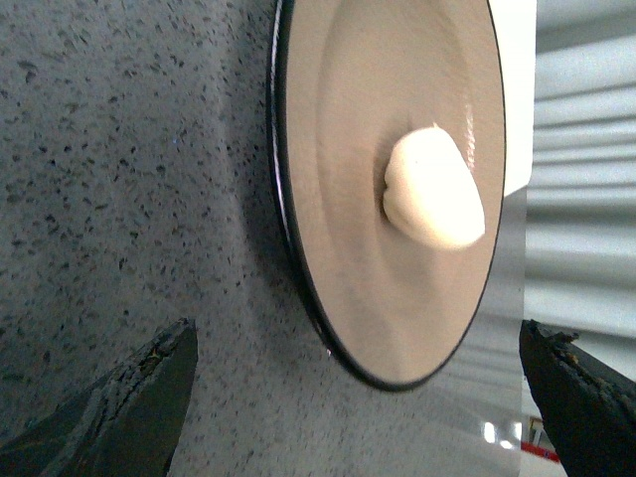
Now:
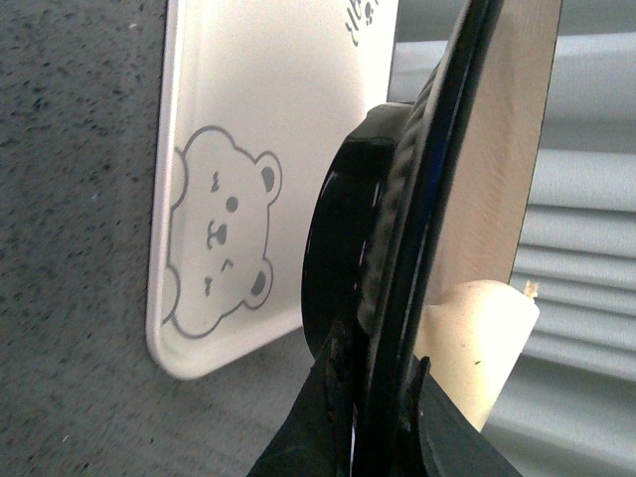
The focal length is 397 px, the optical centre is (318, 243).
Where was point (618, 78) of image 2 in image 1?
out of view
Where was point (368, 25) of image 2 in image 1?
out of view
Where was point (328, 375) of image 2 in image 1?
on the gripper
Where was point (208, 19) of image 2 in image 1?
out of view
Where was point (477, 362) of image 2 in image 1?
out of view
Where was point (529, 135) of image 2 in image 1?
out of view
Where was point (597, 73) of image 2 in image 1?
out of view
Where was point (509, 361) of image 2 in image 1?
out of view
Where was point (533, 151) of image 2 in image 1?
out of view
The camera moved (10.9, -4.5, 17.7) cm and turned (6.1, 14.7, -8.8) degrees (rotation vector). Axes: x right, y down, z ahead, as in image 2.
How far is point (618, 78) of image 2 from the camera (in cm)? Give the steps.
Match in image 1: out of view, so can't triangulate
Depth ~ 34.3 cm
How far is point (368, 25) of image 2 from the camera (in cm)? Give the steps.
Match in image 1: out of view, so can't triangulate
Depth ~ 36.8 cm
